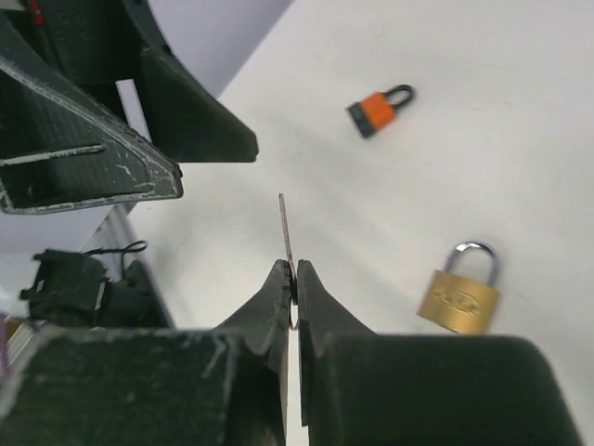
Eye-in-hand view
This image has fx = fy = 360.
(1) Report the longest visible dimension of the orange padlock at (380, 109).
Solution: Approximately 71 mm.
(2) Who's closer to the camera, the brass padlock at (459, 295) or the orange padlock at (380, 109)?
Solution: The brass padlock is nearer.
